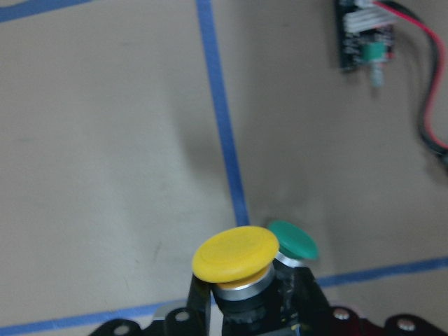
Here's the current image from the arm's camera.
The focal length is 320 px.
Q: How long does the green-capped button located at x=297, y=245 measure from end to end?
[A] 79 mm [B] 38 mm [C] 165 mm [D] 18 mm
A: [B]
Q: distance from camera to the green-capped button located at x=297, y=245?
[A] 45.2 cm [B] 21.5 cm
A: [B]
